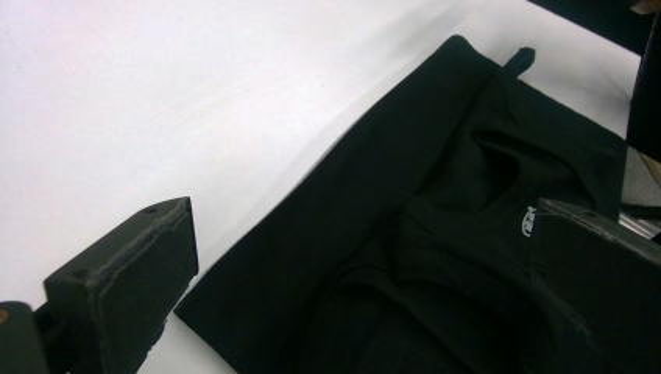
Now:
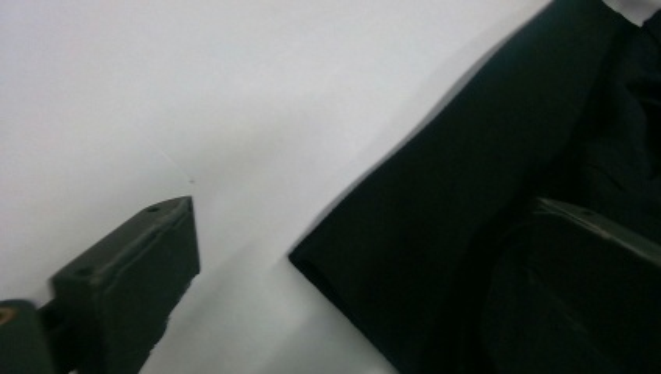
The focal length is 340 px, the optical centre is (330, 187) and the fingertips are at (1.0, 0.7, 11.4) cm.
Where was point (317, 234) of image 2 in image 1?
[192, 294]
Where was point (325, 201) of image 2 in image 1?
[205, 265]
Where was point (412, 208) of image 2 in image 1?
[272, 263]
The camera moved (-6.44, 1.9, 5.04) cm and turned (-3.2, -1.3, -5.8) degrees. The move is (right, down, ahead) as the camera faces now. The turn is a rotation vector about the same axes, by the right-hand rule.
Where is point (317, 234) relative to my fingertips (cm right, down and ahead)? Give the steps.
In image 1: (192, 294)
Lens distortion: small
With the camera's turn undone = (192, 294) rotated by (3.2, 1.3, 5.8) degrees = (194, 259)
Disparity in x = 194 - 317 = -123 px
Pixels from centre = 194 - 330 = -136 px
Depth = (focal length * move right - pixels from centre * move ahead) / disparity = (340 * (-6.44) - (-136) * 5.04) / (-123) = (-2189.6 - (-685.44)) / (-123) = -1504.16 / (-123) = 12.2 cm
Right of the camera = (x - centre x) * depth / focal length = (317 - 330) * 12.2 / 340 = -0.5 cm
Down from the camera = (y - centre y) * depth / focal length = (234 - 187) * 12.2 / 340 = 1.7 cm
From the fingertips = (right, down, depth) - fingertips = (-0.5, 1.7, 12.2) - (1.0, 0.7, 11.4) = (-1.5, 1.0, 0.8) cm
Between the fingers? maybe
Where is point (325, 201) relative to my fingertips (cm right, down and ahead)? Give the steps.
In image 1: (205, 265)
Lens distortion: small
With the camera's turn undone = (205, 265) rotated by (3.2, 1.3, 5.8) degrees = (209, 232)
Disparity in x = 209 - 325 = -116 px
Pixels from centre = 209 - 330 = -121 px
Depth = (focal length * move right - pixels from centre * move ahead) / disparity = (340 * (-6.44) - (-121) * 5.04) / (-116) = (-2189.6 - (-609.84)) / (-116) = -1579.76 / (-116) = 13.6 cm
Right of the camera = (x - centre x) * depth / focal length = (325 - 330) * 13.6 / 340 = -0.2 cm
Down from the camera = (y - centre y) * depth / focal length = (201 - 187) * 13.6 / 340 = 0.6 cm
From the fingertips = (right, down, depth) - fingertips = (-0.2, 0.6, 13.6) - (1.0, 0.7, 11.4) = (-1.2, -0.1, 2.2) cm
Between the fingers? no
